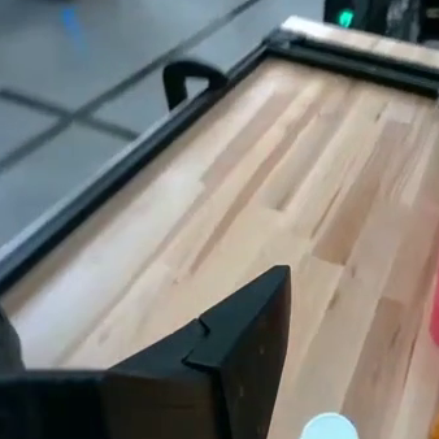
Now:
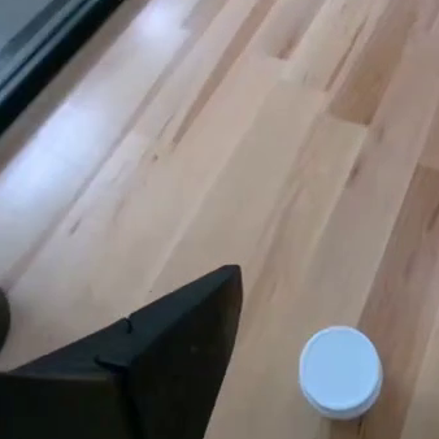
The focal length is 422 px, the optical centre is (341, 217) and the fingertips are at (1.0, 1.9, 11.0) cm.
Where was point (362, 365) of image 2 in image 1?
out of view
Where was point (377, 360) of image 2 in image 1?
out of view
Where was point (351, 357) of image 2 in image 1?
[339, 435]
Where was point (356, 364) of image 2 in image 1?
out of view
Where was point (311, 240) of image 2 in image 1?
[299, 353]
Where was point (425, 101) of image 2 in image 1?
[386, 250]
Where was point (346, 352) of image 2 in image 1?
[335, 431]
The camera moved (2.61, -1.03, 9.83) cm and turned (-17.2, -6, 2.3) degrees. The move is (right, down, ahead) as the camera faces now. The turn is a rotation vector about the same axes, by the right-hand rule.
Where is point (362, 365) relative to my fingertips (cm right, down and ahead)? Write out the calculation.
Match in image 1: out of view, so can't triangulate
Depth ≈ 18.5 cm
Right of the camera = (x - centre x) * depth / focal length = (362 - 341) * 18.5 / 422 = 0.9 cm
Down from the camera = (y - centre y) * depth / focal length = (365 - 217) * 18.5 / 422 = 6.5 cm
Offset = (right, down, depth) - fingertips = (0.9, 6.5, 18.5) - (1.0, 1.9, 11.0) = (-0.1, 4.6, 7.5) cm
Is that point where the fingertips would close? no
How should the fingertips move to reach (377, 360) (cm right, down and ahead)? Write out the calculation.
Match in image 1: out of view, so can't triangulate
Depth ≈ 18.6 cm
Right of the camera = (x - centre x) * depth / focal length = (377 - 341) * 18.6 / 422 = 1.6 cm
Down from the camera = (y - centre y) * depth / focal length = (360 - 217) * 18.6 / 422 = 6.3 cm
Offset = (right, down, depth) - fingertips = (1.6, 6.3, 18.6) - (1.0, 1.9, 11.0) = (0.6, 4.4, 7.6) cm
Is that point where the fingertips would close? no
